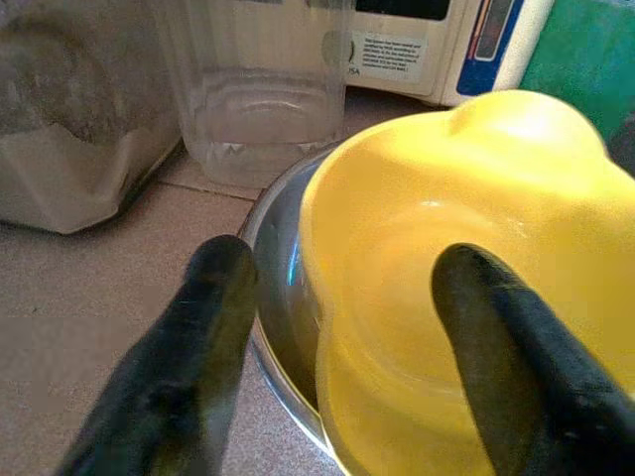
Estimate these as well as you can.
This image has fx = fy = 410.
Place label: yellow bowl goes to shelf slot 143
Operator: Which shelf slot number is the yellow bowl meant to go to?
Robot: The yellow bowl goes to shelf slot 143.
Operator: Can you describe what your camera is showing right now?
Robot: Two dark gripper fingers are around the edge of a yellow, wavy-rimmed bowl that sits in a shiny metal dish, with a clear plastic container and other items behind it.
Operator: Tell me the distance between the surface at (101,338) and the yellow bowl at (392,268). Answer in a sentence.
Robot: They're about 5 inches apart.
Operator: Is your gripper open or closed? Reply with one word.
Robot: Open
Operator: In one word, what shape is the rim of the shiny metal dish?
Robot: Round
